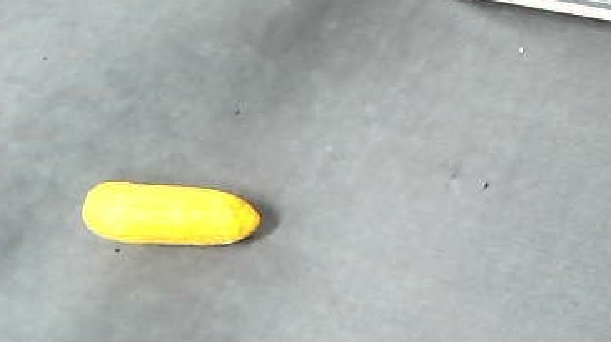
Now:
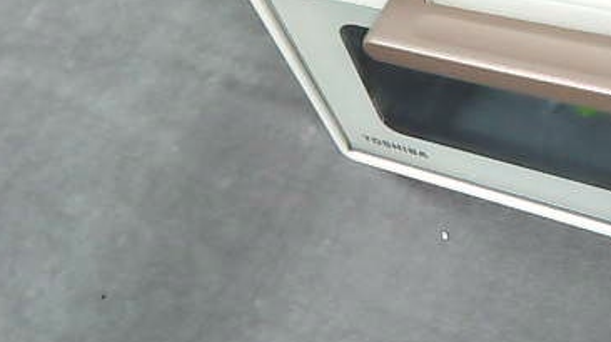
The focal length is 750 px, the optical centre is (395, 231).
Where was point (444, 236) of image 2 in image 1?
[520, 50]
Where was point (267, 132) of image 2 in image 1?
out of view
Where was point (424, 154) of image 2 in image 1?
out of view
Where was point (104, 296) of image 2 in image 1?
[238, 112]
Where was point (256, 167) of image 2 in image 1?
[358, 11]
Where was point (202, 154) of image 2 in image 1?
[312, 5]
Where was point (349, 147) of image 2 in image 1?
out of view
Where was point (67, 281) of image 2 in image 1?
[205, 103]
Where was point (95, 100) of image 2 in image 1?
out of view
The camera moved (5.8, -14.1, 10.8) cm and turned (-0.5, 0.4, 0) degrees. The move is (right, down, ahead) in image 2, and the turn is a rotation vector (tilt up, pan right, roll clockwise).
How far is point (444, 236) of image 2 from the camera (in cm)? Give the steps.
In image 1: (520, 50)
Lens distortion: small
With the camera's turn undone = (520, 50) rotated by (0.5, -0.4, 0) degrees = (515, 43)
Shift in y = 43 − 236 = -193 px
Pixels from centre = 43 − 231 = -188 px
Depth = (focal length × move down − pixels from centre × move ahead) / shift = (750 × (-14.1) − (-188) × 10.8) / (-193) = (-10575 − (-2030.4)) / (-193) = -8544.6 / (-193) = 44.3 cm
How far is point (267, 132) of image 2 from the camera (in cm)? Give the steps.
In image 1: out of view, so can't triangulate
Depth by eye ≈ 51.1 cm
